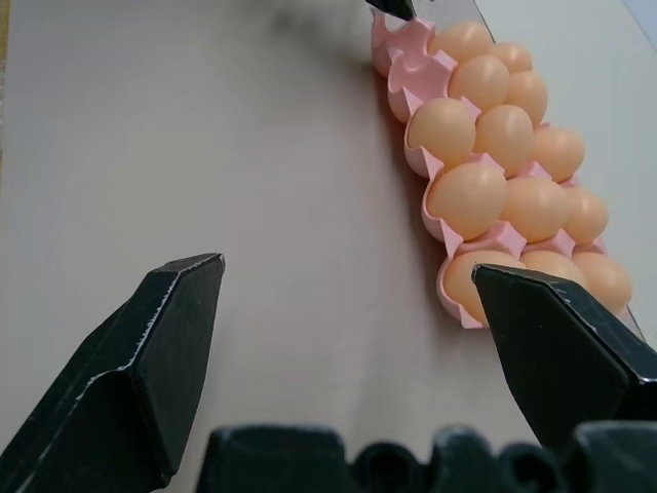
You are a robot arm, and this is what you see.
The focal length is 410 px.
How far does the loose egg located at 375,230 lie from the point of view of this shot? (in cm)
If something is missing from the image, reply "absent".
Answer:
absent
